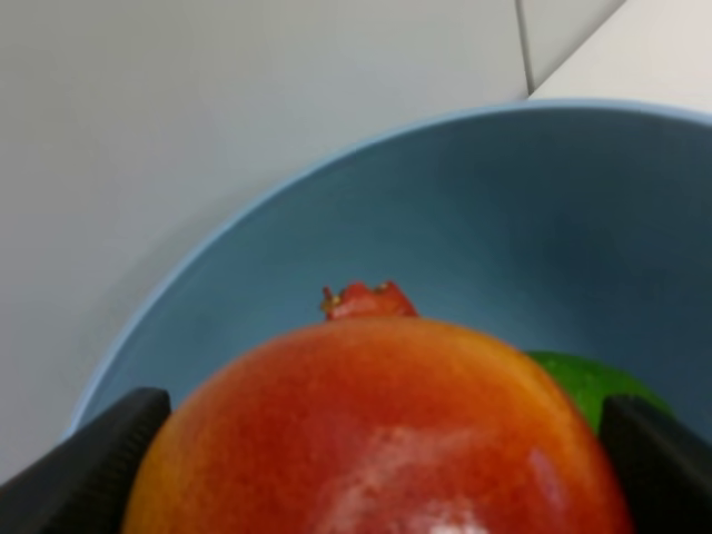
Which one is farther, camera-wise: pixel column 678, row 491 or pixel column 140, row 359?
Answer:
Pixel column 140, row 359
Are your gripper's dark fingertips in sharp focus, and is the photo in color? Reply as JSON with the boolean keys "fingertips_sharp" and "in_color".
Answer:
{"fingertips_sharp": false, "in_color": true}
Between pixel column 602, row 432 and the spot located at column 379, row 435, which is at greater depth?
Answer:
Pixel column 602, row 432
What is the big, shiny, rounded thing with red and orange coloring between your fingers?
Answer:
It looks like a piece of fruit, real or artificial, though its exact kind is unclear.
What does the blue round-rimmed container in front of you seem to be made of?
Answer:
It seems to be made of smooth plastic, though a glazed ceramic is also possible.
Which lies at the greater depth: pixel column 52, row 214 or pixel column 286, row 381?
Answer:
Pixel column 52, row 214
